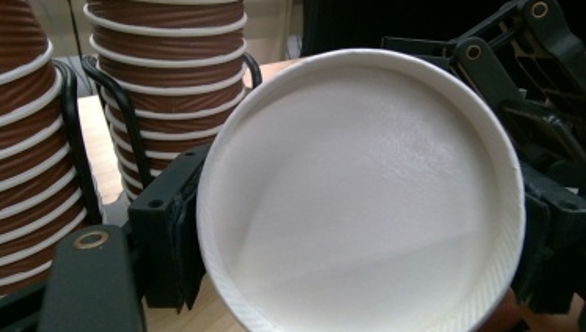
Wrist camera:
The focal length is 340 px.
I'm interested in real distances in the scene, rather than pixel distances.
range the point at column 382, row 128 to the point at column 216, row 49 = 5 in
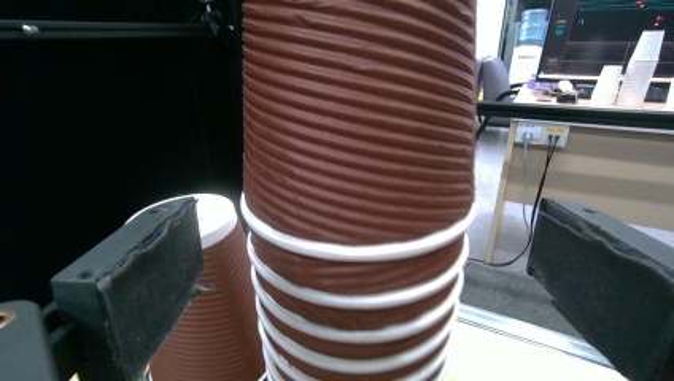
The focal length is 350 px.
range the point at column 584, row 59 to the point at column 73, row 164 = 76 in
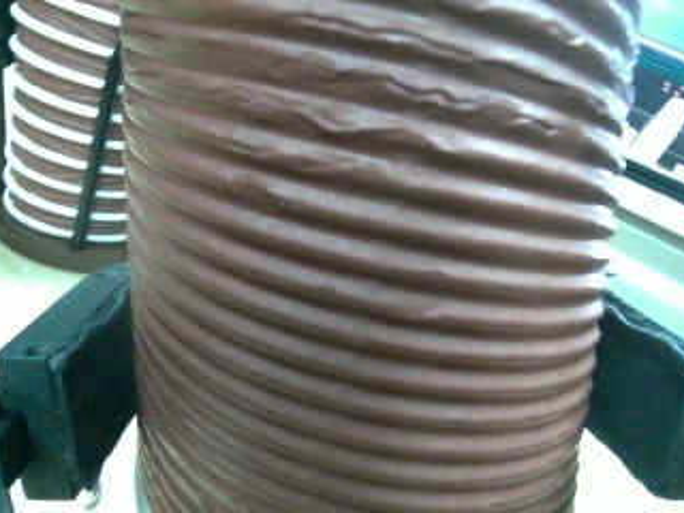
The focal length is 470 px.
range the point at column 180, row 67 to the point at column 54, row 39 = 8 in
